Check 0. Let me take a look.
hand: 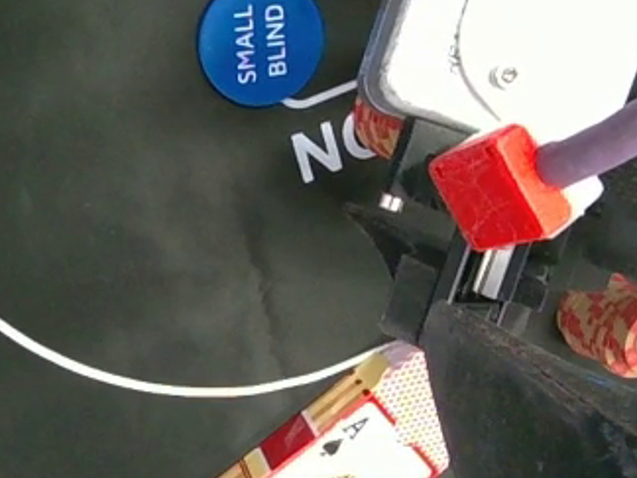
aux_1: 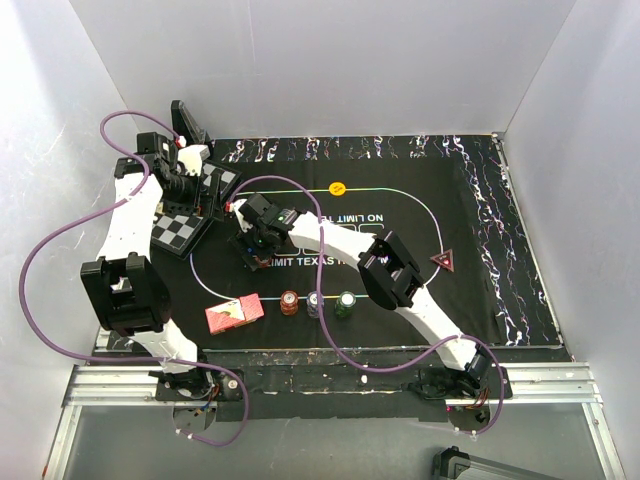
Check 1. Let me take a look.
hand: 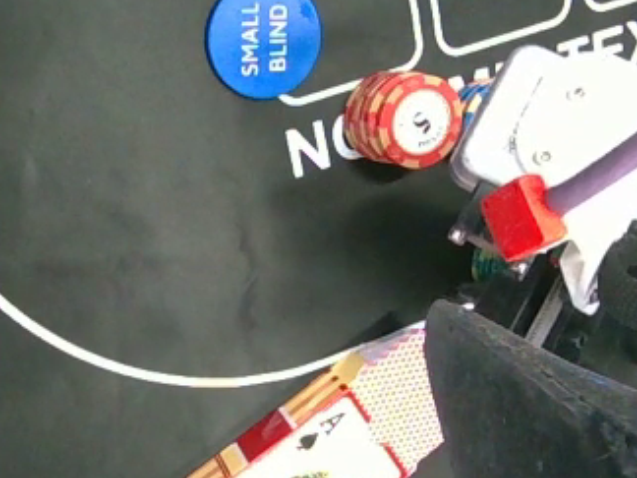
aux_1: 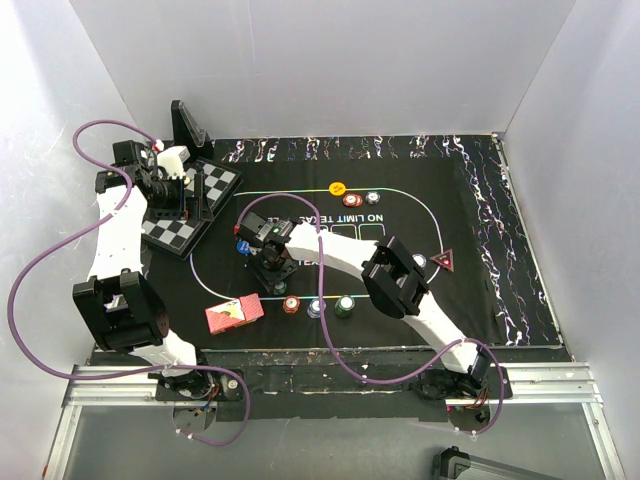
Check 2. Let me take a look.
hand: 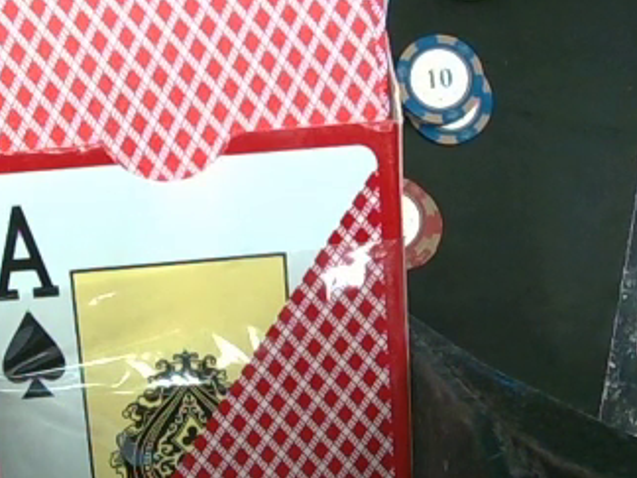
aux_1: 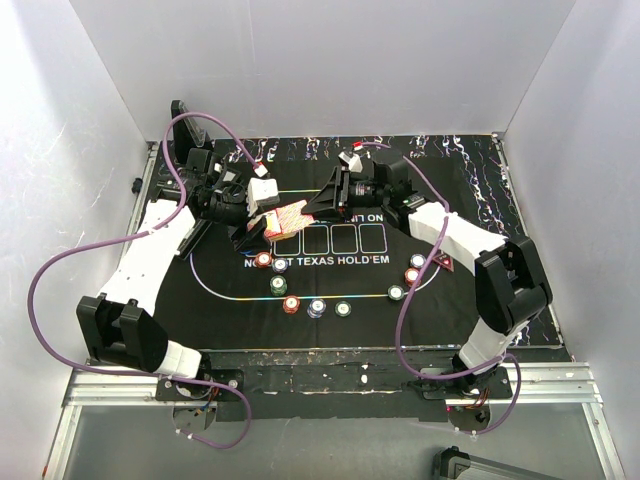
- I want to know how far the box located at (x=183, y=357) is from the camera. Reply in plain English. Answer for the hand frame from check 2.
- Approximately 4.2 inches.
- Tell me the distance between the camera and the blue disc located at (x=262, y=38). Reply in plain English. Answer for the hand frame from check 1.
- About 12.4 inches.
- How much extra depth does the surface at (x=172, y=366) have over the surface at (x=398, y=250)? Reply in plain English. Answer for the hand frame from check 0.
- The surface at (x=172, y=366) is 2.8 inches farther back.
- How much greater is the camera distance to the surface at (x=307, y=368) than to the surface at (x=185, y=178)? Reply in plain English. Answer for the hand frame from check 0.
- It's 2.2 inches farther away.
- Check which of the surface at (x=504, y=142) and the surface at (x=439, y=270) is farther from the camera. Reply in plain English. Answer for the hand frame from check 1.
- The surface at (x=439, y=270), it's more distant.
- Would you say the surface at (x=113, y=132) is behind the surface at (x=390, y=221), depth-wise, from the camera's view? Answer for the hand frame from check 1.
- No.
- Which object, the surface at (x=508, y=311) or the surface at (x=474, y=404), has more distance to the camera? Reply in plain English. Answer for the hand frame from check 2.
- The surface at (x=508, y=311), it's more distant.
